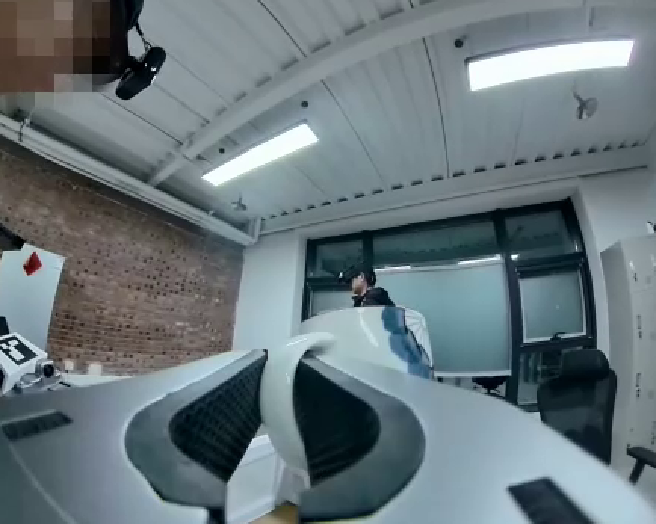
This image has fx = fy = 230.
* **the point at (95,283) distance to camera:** 5.7 ft
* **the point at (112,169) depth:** 5.4 ft
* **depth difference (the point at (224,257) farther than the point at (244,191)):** 2.2 ft
